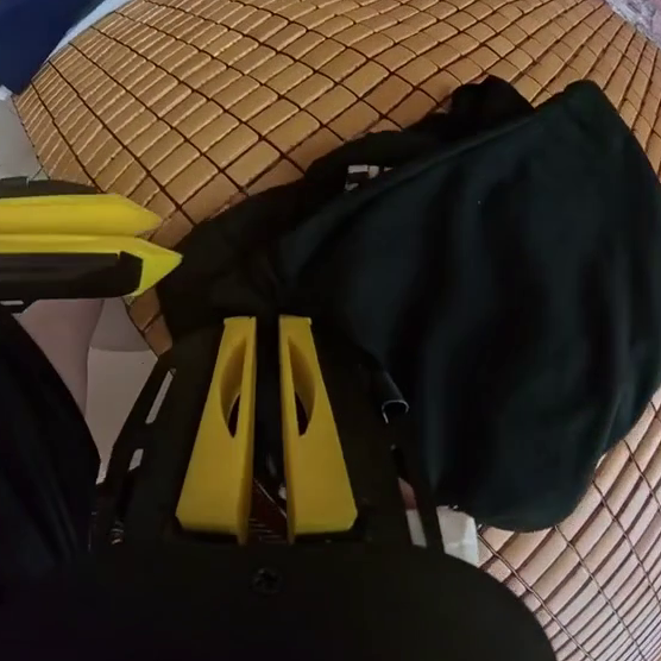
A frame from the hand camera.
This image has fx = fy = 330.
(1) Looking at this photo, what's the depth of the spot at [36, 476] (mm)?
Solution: 154 millimeters
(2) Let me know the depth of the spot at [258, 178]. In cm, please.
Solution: 20.3 centimeters
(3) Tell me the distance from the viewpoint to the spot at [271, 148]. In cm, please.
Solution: 20.6 centimeters
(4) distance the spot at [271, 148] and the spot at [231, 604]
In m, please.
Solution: 0.237 meters
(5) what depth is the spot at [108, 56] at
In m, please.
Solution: 0.238 meters
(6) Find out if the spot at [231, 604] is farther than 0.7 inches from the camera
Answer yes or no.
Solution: yes
